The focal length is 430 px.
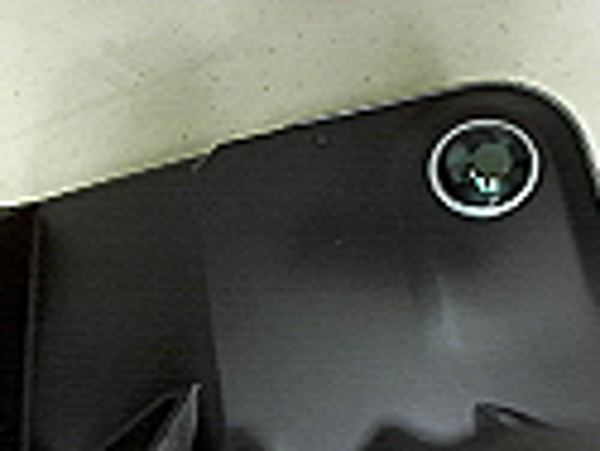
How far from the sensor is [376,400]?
0.804 ft

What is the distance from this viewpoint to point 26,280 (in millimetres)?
354

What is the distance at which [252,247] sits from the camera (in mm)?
270

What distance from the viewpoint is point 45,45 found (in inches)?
25.21

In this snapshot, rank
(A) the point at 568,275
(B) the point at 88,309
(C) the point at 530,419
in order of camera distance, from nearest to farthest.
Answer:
(C) the point at 530,419 → (A) the point at 568,275 → (B) the point at 88,309

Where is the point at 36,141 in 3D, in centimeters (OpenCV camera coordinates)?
(-40.9, -13.1, 64.1)

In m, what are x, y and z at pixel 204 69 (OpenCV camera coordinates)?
(-0.132, -0.215, 0.585)

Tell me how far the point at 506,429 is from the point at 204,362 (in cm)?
21.4

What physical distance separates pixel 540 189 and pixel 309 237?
0.412 ft

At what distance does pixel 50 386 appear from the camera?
0.334 m

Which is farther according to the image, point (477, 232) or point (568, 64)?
point (568, 64)

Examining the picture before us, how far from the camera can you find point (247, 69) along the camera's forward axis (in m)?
0.572

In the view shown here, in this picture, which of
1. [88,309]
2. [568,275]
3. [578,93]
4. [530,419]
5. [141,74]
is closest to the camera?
[530,419]

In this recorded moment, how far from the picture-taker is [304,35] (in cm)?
55.8

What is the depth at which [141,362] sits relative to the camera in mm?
318

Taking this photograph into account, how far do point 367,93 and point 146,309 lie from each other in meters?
0.370

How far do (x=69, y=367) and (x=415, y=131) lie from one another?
0.312m

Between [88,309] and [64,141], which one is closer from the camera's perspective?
[88,309]

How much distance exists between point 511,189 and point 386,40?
1.209ft

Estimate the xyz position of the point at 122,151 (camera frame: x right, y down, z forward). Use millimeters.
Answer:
(-257, -108, 608)

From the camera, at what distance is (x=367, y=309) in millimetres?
251

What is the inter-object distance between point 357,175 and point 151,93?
1.471 ft
